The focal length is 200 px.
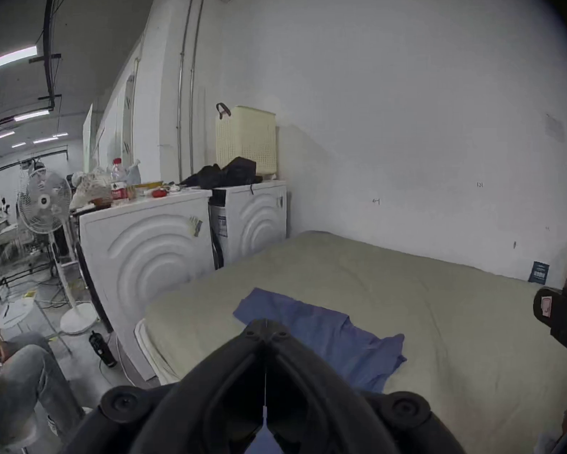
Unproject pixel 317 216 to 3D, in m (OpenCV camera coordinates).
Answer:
(0.242, -0.075, 1.447)

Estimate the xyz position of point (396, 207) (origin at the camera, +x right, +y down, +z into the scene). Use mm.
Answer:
(685, -124, 1113)

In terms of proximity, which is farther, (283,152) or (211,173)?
(283,152)

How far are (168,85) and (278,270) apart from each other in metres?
1.717

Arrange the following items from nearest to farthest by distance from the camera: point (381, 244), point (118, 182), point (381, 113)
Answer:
point (118, 182)
point (381, 113)
point (381, 244)

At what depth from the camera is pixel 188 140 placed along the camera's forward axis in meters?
1.556

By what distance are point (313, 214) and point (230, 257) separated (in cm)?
70.1

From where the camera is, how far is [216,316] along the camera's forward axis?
546 millimetres

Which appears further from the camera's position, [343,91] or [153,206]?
[343,91]

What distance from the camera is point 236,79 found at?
1534mm

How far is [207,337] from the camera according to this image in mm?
460

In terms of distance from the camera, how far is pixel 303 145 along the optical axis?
1380 mm

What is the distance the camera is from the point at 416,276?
0.779 m

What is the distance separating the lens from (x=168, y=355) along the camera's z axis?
40.3 cm

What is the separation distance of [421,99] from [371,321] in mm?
1196

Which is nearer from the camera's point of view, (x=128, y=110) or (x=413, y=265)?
(x=413, y=265)

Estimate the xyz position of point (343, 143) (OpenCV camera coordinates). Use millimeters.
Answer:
(393, -541, 1215)

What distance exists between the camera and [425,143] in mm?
925

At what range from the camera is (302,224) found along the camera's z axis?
60.17 inches

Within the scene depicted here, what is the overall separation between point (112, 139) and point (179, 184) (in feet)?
7.964

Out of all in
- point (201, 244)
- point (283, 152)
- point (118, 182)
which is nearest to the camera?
point (118, 182)

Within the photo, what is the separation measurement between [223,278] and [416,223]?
3.596ft

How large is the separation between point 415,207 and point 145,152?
2.198 meters
